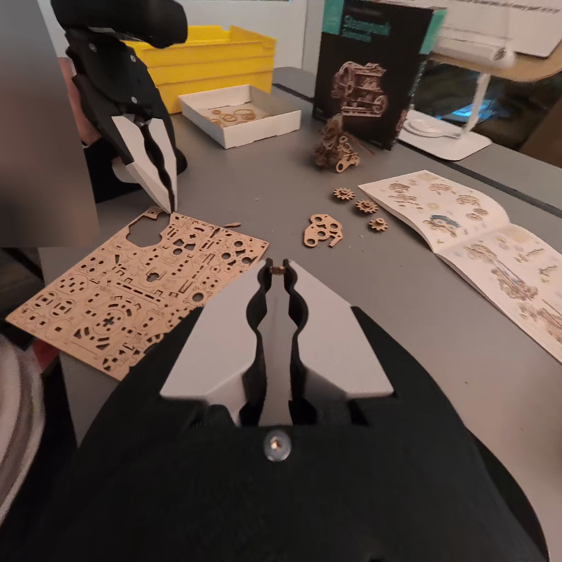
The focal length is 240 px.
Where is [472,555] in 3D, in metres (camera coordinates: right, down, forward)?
(0.030, 0.043, 0.037)

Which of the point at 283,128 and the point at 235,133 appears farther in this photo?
the point at 283,128

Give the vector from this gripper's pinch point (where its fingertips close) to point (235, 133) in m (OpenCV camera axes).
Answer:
(-0.076, -0.238, 0.250)

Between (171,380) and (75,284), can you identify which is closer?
(171,380)

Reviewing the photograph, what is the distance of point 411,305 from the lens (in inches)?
9.15

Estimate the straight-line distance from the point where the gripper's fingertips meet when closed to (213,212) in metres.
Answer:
0.193

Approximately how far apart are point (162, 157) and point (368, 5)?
37.8cm

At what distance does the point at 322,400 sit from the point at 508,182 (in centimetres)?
51.8

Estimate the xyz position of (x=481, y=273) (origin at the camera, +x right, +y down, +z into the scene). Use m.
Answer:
(0.217, -0.008, 0.256)

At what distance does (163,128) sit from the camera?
27.7cm

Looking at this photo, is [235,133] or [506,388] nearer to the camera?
[506,388]

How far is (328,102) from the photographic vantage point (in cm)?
46.8

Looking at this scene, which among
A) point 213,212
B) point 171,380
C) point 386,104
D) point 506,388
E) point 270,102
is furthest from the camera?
point 270,102

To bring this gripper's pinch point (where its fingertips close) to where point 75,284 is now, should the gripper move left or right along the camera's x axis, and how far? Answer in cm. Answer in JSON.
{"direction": "left", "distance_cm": 19.6}

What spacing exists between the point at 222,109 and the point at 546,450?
2.261 feet

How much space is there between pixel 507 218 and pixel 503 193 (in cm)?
8.1

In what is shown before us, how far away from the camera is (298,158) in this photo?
40.4cm

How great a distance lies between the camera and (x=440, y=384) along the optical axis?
18.8 centimetres

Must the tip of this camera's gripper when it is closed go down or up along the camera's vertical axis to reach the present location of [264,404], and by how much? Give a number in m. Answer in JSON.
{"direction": "down", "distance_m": 0.104}

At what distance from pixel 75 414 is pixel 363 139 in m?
0.556

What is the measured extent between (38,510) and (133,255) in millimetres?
250

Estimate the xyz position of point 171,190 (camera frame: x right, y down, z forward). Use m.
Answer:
(-0.133, -0.110, 0.286)

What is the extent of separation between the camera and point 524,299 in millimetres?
241

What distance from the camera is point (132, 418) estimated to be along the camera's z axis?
59 millimetres

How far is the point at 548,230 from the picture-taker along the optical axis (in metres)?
0.313

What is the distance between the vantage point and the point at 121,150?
0.770 feet

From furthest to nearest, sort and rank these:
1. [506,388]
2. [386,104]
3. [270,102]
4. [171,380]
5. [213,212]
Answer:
[270,102]
[386,104]
[213,212]
[506,388]
[171,380]
